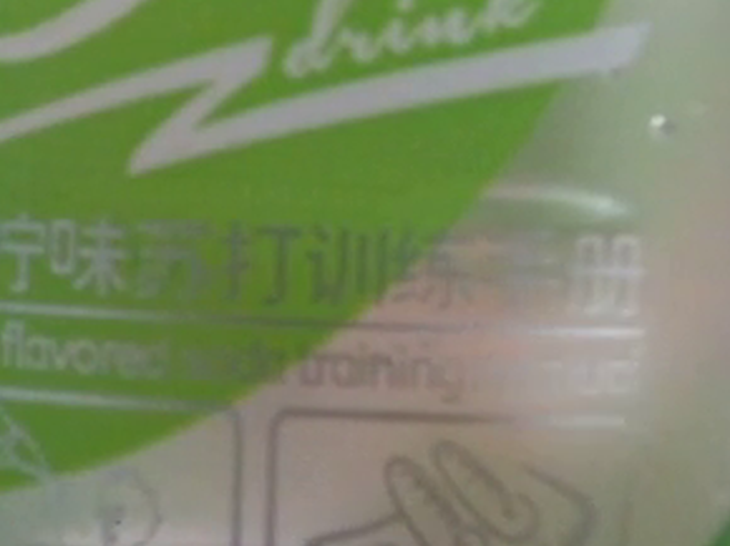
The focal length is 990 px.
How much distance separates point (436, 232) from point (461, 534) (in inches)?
0.61

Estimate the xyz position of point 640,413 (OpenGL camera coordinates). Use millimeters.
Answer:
(15, -7, -56)

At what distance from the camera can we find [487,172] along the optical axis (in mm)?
53

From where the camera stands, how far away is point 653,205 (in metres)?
0.055

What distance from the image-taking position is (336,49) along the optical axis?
51 mm

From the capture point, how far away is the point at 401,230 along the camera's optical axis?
53 millimetres

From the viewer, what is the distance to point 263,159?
52mm

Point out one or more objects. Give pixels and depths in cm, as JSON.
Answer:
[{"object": "green label", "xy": [293, 81], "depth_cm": 5.1}]

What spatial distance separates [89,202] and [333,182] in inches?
0.51

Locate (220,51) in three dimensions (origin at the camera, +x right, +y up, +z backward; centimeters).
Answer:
(-0.8, 1.2, -5.1)

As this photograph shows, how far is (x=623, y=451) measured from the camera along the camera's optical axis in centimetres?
5.5

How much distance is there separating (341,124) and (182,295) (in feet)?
0.040

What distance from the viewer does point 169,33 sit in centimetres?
5.1

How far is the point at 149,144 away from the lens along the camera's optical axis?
0.167 ft

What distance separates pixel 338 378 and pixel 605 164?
0.060ft
